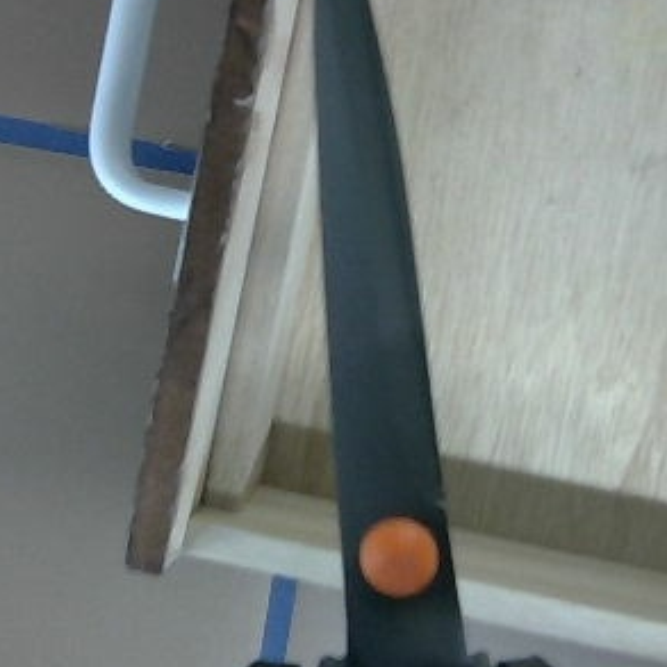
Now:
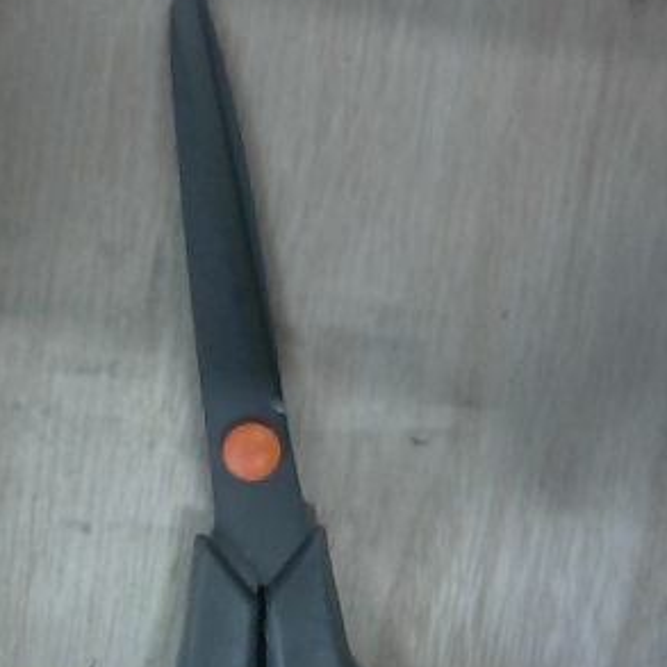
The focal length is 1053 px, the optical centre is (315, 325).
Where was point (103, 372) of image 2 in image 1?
out of view
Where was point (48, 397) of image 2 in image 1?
out of view
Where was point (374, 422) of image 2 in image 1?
out of view
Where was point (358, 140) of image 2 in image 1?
out of view
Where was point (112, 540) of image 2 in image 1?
out of view
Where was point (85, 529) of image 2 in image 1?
out of view
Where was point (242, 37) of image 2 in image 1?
out of view
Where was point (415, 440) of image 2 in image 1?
out of view
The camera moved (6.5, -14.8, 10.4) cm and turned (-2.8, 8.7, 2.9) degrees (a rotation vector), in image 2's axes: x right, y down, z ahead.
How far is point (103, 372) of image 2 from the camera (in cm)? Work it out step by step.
Match in image 1: out of view, so can't triangulate
Estimated depth: about 18.5 cm
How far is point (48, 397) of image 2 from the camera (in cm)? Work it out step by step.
Match in image 1: out of view, so can't triangulate
Estimated depth: about 18.5 cm
